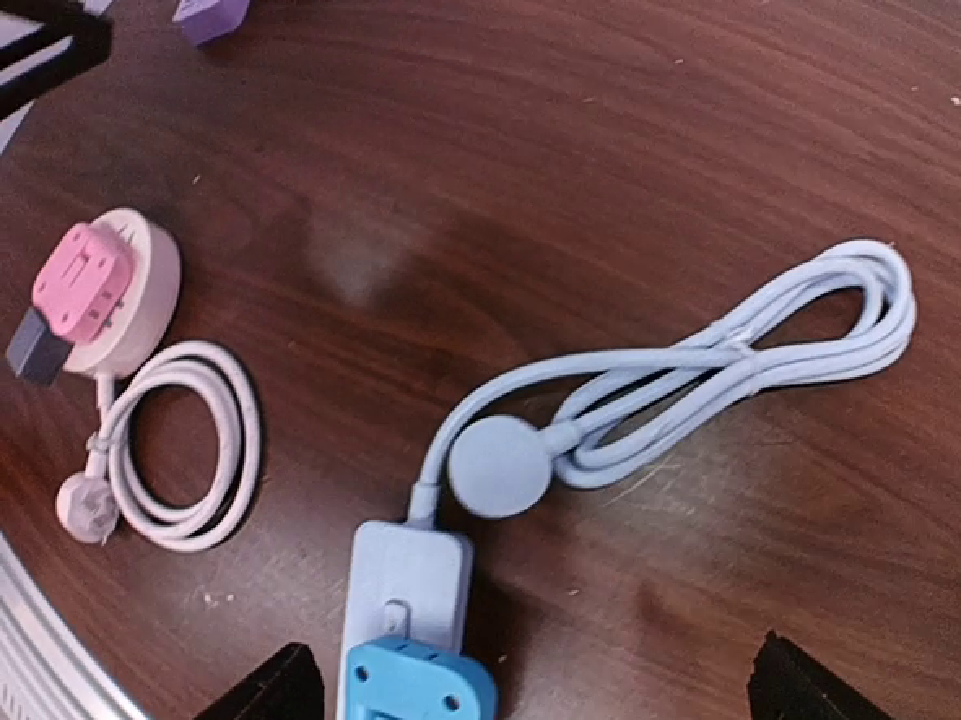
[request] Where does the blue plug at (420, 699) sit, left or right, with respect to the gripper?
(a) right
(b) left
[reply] (b)
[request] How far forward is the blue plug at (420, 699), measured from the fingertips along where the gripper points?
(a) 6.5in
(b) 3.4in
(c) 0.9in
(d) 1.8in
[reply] (d)
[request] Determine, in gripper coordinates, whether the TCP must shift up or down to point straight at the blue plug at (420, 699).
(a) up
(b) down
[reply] (b)
